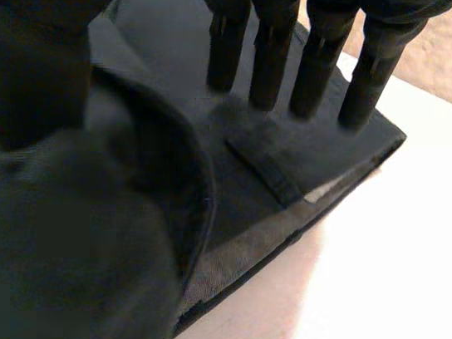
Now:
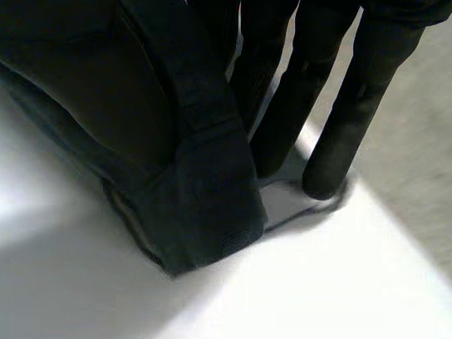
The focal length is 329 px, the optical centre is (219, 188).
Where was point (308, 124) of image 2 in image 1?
[449, 106]
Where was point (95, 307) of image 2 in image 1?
out of view
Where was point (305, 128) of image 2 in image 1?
[448, 112]
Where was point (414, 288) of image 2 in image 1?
out of view
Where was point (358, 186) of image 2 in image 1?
out of view
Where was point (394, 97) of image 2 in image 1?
out of view
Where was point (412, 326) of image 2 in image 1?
out of view
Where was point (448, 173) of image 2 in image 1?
out of view
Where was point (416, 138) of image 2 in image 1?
out of view
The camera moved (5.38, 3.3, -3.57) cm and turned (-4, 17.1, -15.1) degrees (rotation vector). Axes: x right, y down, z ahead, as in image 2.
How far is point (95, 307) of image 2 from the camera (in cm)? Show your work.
In image 1: out of view, so can't triangulate
Depth ≈ 26.6 cm
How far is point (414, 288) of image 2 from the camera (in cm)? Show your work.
In image 1: out of view, so can't triangulate
Depth ≈ 51.8 cm
